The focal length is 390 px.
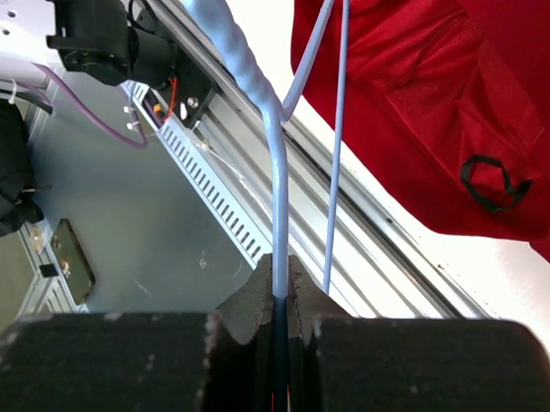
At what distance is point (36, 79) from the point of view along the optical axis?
0.679 metres

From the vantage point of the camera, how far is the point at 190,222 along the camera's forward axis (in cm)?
48.6

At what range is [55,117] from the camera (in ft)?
2.298

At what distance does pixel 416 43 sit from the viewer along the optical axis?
0.942 feet

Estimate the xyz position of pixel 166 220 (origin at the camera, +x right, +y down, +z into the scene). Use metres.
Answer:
(-0.142, 0.019, 0.513)

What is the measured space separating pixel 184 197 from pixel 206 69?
6.22 inches

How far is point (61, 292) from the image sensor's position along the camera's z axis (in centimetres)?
69.9

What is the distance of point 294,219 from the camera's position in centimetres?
39.4

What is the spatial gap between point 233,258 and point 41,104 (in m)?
0.505

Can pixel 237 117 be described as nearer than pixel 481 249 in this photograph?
No

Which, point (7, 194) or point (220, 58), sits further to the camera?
point (7, 194)

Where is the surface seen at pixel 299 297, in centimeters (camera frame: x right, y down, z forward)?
(0.6, 2.1, 9.0)

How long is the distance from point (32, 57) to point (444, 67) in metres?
0.399

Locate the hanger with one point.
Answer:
[277, 192]

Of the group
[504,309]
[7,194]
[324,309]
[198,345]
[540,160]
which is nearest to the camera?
[198,345]

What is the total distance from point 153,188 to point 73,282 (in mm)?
265

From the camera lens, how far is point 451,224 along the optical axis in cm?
25.5

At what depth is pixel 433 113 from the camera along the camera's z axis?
0.279 metres
